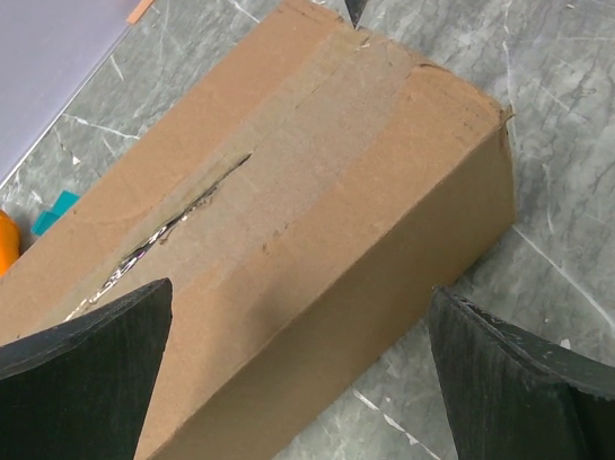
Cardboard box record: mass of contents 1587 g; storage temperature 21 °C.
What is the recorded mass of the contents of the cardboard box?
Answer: The recorded mass of the contents is 1587 g.
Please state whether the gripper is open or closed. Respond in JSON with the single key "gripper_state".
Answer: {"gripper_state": "open"}
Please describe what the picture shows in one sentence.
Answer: A long brown cardboard box with a torn opening along its taped top lies on a grey, marble-patterned surface, with two dark gripper fingers at the lower edge of the view.
How far from the camera would you say the ragged slit @ (183,211) is? Answer in centimeters. Digits only.
Answer: 22.3
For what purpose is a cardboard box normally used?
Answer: A cardboard box is normally used to pack, store or ship goods.
Is pixel (38,244) farther from the camera than pixel (237,421), or is it the other way around?
Answer: pixel (38,244)
